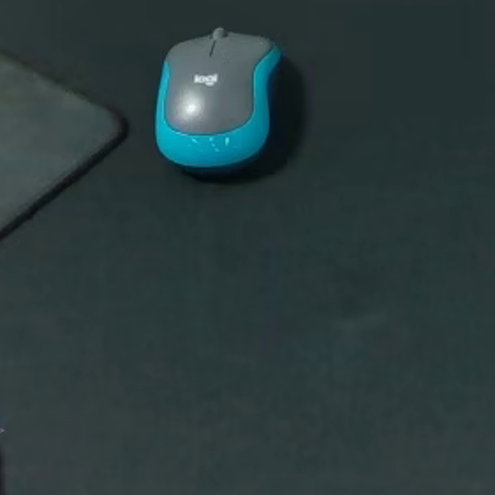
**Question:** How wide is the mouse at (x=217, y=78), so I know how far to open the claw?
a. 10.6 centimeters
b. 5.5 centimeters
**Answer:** b

